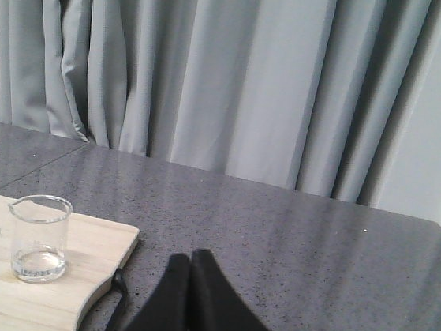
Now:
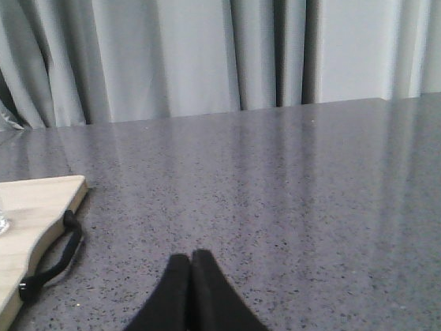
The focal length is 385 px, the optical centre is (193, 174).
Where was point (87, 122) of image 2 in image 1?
[148, 155]
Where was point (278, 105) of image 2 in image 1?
[332, 196]
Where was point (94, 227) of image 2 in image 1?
[137, 293]
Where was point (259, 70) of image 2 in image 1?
[324, 158]
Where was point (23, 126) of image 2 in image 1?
[89, 139]
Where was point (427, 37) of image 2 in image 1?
out of view
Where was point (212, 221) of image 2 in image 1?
hidden
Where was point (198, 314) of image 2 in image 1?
on the gripper
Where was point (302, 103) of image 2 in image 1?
[357, 202]
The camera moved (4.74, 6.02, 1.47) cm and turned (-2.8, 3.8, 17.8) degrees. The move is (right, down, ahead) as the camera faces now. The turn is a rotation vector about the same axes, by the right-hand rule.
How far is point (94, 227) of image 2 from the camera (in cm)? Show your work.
In image 1: (137, 293)
Lens distortion: small
With the camera's turn undone = (137, 293) rotated by (2.8, -3.8, -17.8) degrees = (148, 289)
Parallax in y = 289 − 227 = 62 px
Pixels from centre = 289 − 174 = 115 px
Depth = (focal length × move down − pixels from centre × move ahead) / parallax = (385 × 6.02 − 115 × 1.47) / 62 = (2317.7 − 169.05) / 62 = 2148.65 / 62 = 34.7 cm
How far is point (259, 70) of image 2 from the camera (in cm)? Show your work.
In image 1: (324, 158)
Lens distortion: small
With the camera's turn undone = (324, 158) rotated by (2.8, -3.8, -17.8) degrees = (283, 105)
Parallax in y = 105 − 70 = 35 px
Pixels from centre = 105 − 174 = -69 px
Depth = (focal length × move down − pixels from centre × move ahead) / parallax = (385 × 6.02 − (-69) × 1.47) / 35 = (2317.7 − (-101.43)) / 35 = 2419.13 / 35 = 69.1 cm
